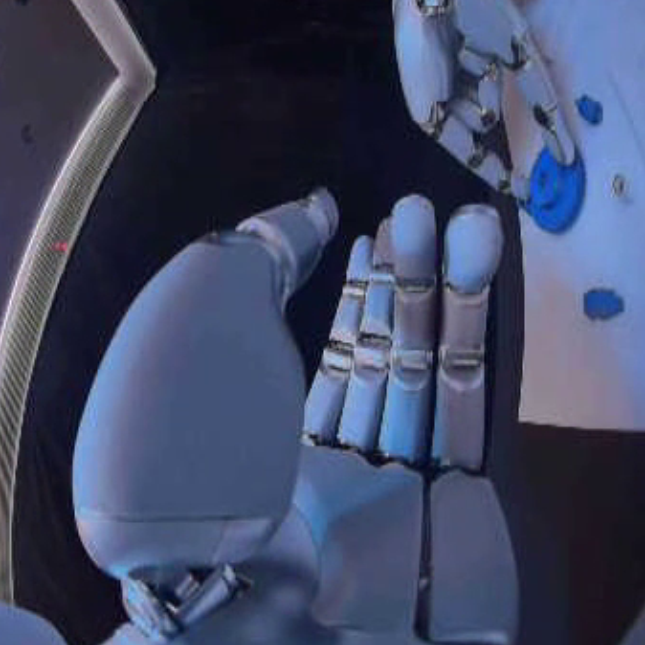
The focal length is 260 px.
(1) Let me know the depth of the point at (x=196, y=71). Reply in plain English.
Solution: Its depth is about 119.1 centimetres.
(2) Which sits closer to the camera, the point at (x=60, y=224) or the point at (x=136, y=50), in this frame? Reply in plain English.
Solution: Should be the point at (x=60, y=224).
(3) please estimate depth for the point at (x=148, y=131)
Reply in plain English.
Solution: About 109.3 centimetres.
(4) What's the depth to the point at (x=299, y=29)? Reply in plain English.
Solution: I'd estimate 108.9 centimetres.
